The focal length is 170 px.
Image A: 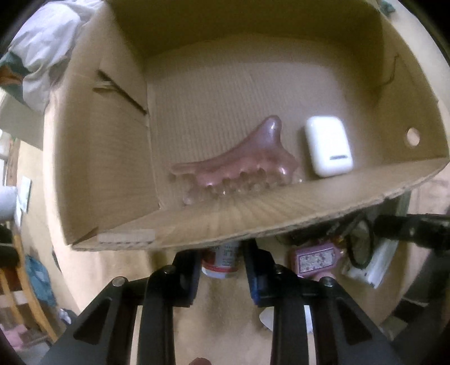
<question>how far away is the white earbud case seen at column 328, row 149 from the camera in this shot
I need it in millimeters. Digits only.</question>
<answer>121</answer>
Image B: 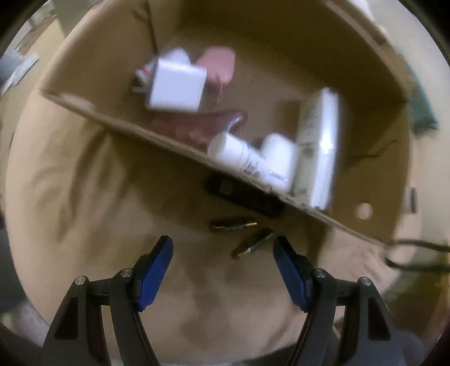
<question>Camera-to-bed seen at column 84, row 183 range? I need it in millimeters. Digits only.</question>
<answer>114</answer>
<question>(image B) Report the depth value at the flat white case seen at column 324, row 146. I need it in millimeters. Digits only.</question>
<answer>133</answer>
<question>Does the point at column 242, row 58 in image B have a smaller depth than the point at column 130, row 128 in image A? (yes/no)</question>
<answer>no</answer>
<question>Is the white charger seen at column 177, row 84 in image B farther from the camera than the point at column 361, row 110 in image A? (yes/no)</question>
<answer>no</answer>
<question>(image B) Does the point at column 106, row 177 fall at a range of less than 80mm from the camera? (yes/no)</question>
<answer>no</answer>
